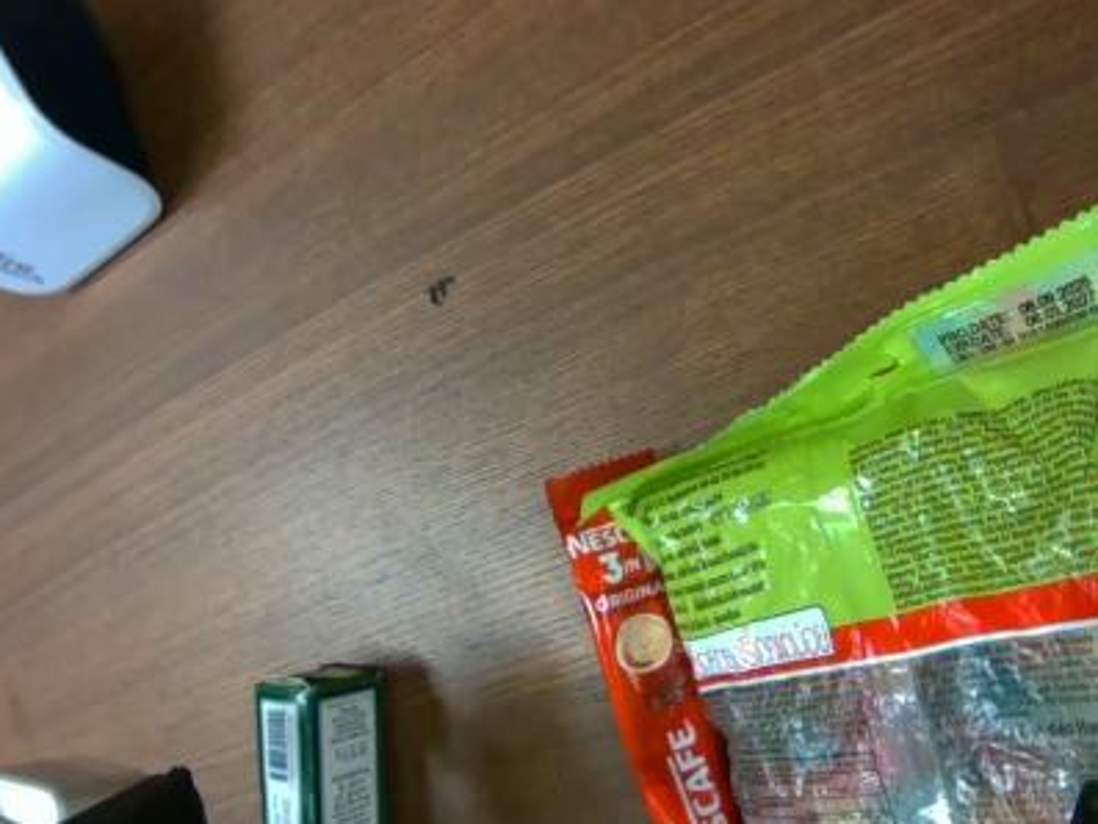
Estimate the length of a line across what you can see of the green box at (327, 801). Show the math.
True size ≈ 3.7 cm
Endpoints: (265, 804), (384, 799)
Size in the image = √((384 - 265)² + (804 - 799)²) = 119 px
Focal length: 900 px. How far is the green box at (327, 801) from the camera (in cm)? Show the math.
Depth = focal length · true size / size in the image = 900 · 3.7 / 119 = 28.0 cm
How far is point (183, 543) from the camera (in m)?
0.354
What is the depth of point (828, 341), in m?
0.251
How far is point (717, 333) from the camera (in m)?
0.264
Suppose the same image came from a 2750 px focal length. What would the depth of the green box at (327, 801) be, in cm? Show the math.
Depth = focal length · true size / size in the image = 2750 · 3.7 / 119 = 85.5 cm
